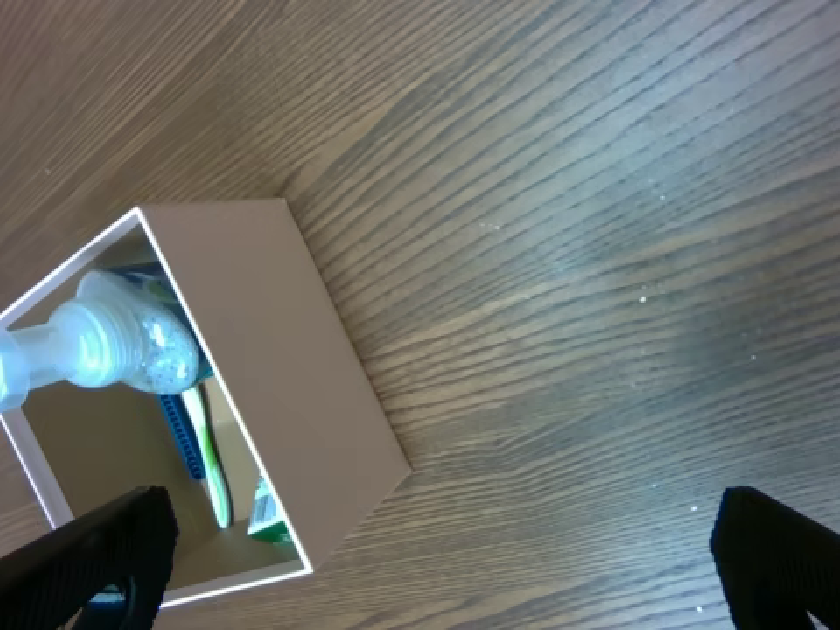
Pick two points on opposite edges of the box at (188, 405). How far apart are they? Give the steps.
Physical span ≈ 21.4 cm
Edge pixels: (30, 480), (344, 333)
Span in the image = √((344 - 30)² + (480 - 333)²) = 347 px
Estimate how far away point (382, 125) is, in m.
0.312
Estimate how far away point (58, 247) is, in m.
0.451
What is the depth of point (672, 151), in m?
0.255
